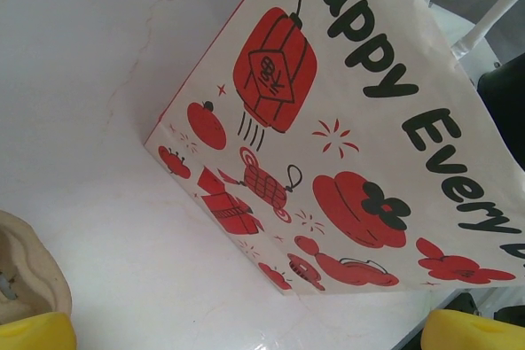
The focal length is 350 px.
To line the hand up with the paper bag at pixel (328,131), how far left or right, and how far up or down?

Right: 41 mm, then up: 27 mm

Could you estimate how far the brown cup carrier is from the fingertips of the gripper?

~202 mm

How far away along the pointing direction is the paper bag from the gripper fingertips?

~104 mm

